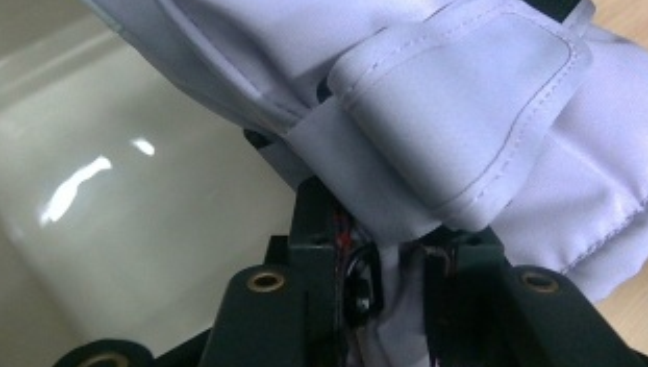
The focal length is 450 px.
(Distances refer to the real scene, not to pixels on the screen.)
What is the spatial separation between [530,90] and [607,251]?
40mm

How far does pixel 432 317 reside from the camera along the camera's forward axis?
0.081 m

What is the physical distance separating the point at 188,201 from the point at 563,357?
0.704 ft

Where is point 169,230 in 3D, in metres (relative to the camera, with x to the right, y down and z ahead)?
(-0.081, 0.025, 0.237)

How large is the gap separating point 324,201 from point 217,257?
0.535 ft

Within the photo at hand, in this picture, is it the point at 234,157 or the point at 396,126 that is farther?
the point at 234,157

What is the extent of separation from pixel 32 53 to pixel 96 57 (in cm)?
3.2

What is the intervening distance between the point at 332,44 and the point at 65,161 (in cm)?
20.9

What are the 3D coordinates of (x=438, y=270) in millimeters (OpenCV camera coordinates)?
(21, 16, 81)

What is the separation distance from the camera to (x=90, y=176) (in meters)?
0.237

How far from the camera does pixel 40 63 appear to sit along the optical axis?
9.70 inches

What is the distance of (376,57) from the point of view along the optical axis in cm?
7.5

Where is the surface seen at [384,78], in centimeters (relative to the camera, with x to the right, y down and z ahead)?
(1.0, -1.7, 7.4)

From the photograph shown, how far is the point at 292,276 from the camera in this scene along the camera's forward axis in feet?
0.238

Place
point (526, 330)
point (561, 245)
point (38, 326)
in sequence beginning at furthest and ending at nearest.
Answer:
1. point (38, 326)
2. point (561, 245)
3. point (526, 330)

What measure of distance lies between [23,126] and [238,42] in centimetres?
20.1

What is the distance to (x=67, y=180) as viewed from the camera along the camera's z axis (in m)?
0.235

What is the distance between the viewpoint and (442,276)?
79mm

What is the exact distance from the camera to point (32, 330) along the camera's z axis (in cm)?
21.0

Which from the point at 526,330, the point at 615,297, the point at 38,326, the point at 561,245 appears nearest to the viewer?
the point at 526,330

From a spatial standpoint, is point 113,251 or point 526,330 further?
point 113,251

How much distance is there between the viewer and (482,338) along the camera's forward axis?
78 millimetres

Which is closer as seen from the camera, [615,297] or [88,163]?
[88,163]
